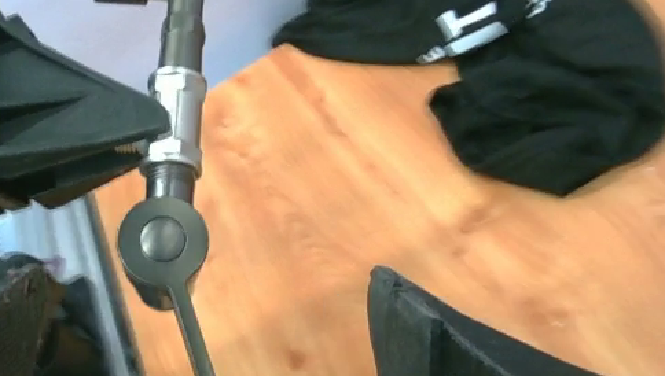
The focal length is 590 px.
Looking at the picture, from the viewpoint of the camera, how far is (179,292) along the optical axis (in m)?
0.19

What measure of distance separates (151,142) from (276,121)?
1.210 feet

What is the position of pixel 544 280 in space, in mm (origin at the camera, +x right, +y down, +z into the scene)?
(138, 62, 418)

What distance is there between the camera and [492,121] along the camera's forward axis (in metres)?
0.49

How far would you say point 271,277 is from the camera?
18.85 inches

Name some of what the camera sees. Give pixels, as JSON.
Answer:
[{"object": "thin lever handle", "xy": [195, 353]}]

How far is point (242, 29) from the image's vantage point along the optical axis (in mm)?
686

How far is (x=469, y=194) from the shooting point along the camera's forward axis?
47.7cm

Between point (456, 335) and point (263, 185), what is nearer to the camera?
point (456, 335)

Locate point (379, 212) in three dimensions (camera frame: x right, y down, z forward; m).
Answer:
(0.036, 0.020, 0.490)

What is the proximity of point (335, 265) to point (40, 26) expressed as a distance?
1.297 ft

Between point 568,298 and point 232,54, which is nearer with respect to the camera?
point 568,298

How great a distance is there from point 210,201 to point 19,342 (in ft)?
1.43

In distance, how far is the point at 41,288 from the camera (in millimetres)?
137

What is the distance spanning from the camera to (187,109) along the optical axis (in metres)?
0.23

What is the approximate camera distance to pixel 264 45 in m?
0.71

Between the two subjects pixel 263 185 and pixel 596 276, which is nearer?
pixel 596 276

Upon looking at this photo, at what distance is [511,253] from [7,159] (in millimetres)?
340
